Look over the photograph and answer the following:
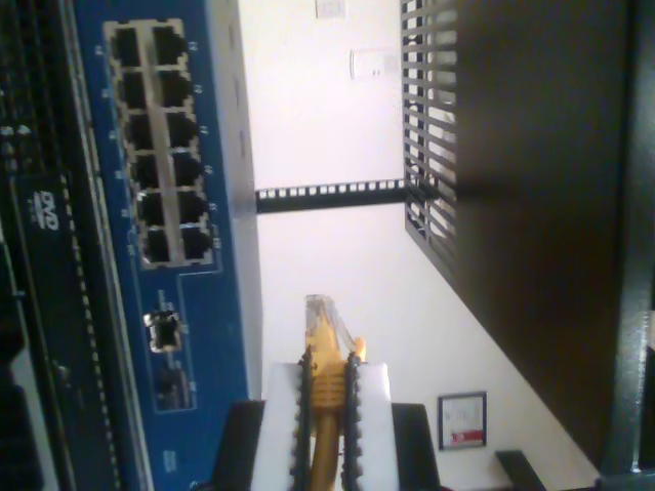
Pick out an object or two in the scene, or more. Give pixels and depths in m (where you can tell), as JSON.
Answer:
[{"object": "cable", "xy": [327, 383]}, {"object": "blue network switch", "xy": [164, 256], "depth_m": 0.230}]

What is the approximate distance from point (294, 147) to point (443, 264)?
4.632ft

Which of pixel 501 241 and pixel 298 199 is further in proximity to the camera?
pixel 298 199

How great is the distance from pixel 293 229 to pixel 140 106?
2.28 meters

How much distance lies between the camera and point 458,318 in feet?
11.90

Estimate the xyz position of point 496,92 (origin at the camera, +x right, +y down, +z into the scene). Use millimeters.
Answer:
(98, -88, 361)

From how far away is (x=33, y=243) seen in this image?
213mm

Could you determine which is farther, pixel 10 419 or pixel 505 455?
pixel 505 455

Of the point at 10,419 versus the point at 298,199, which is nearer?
the point at 10,419

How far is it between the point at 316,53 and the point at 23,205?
170.9 centimetres

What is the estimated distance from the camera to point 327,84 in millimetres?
1854

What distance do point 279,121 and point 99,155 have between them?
166.9 cm

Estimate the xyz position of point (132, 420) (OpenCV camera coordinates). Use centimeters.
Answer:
(-7.4, 6.6, 23.9)

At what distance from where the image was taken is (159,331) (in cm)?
23.7

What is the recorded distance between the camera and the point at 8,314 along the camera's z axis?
21.9cm

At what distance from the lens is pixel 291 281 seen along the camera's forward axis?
8.027ft

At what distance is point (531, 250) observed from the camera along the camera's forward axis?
32.9cm

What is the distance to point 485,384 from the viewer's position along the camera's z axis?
3.91 meters
